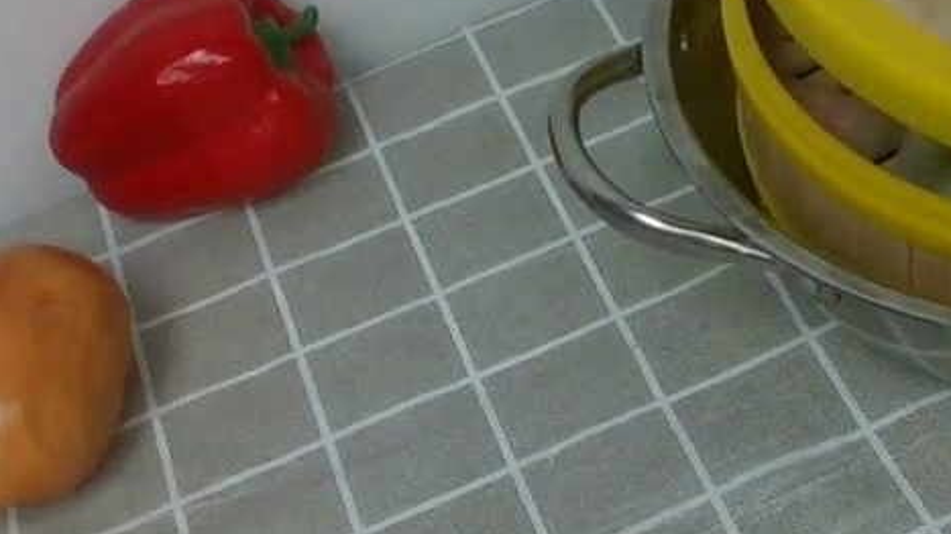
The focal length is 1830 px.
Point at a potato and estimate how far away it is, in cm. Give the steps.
Location: (17, 359)
Opposite edges: (12, 247), (12, 506)
Apparent size = 506 - 247 = 259 px
Real size ≈ 8.0 cm
Depth = focal length × real size / apparent size = 1830 × 8.0 / 259 = 56.5 cm
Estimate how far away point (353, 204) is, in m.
0.62
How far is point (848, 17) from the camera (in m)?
0.46
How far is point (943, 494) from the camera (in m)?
0.49
